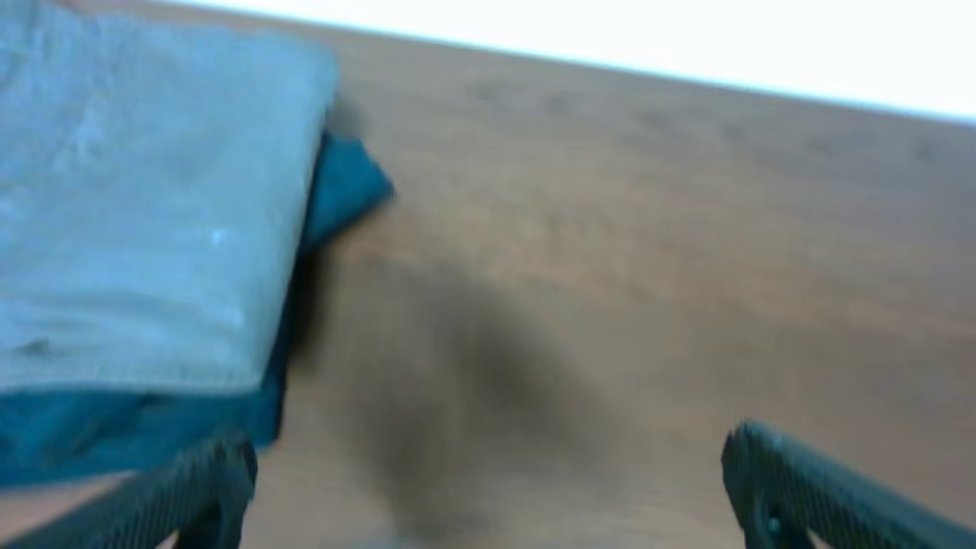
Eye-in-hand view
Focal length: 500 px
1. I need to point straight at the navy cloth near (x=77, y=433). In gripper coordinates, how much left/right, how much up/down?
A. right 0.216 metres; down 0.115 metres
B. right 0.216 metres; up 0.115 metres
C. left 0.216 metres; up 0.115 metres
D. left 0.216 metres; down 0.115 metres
D
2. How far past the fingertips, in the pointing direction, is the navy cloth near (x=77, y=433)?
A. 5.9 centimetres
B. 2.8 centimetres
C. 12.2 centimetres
C
